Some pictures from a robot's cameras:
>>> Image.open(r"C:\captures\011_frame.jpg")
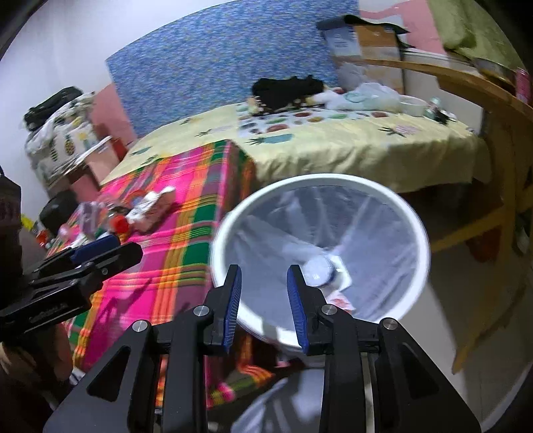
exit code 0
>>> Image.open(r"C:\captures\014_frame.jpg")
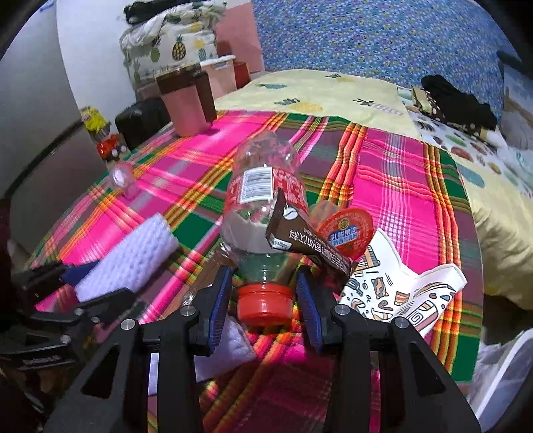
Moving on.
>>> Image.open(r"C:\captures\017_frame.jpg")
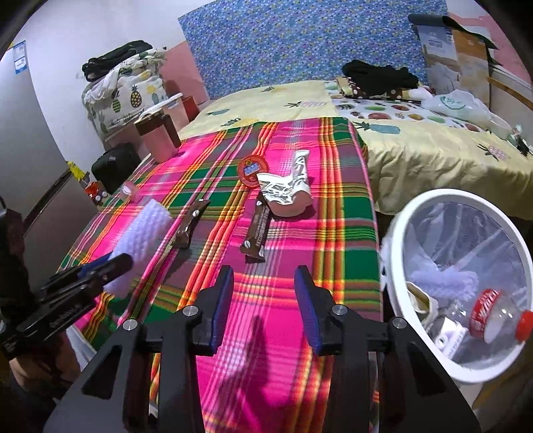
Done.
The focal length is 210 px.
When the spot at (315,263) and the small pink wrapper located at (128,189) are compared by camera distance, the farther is the small pink wrapper located at (128,189).
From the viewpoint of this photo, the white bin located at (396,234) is seventeen centimetres away.
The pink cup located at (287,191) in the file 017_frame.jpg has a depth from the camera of twenty-three centimetres.
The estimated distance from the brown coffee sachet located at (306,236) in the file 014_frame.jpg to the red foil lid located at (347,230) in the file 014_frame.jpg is four centimetres.
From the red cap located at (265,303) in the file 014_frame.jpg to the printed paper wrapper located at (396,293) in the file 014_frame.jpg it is nine centimetres.
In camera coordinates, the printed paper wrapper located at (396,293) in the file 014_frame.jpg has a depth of eleven centimetres.
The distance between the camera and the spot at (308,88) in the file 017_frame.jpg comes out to one hundred two centimetres.
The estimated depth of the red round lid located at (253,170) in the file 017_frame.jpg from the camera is twenty-eight centimetres.
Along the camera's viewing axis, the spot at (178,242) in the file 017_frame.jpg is twenty-five centimetres out.
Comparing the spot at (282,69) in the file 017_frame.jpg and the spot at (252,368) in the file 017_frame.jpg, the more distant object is the spot at (282,69) in the file 017_frame.jpg.
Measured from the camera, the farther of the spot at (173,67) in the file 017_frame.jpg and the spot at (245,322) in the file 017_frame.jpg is the spot at (173,67) in the file 017_frame.jpg.
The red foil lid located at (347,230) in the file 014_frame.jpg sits thirteen centimetres from the camera.
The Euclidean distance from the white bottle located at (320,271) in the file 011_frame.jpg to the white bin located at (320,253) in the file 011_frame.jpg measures five centimetres.
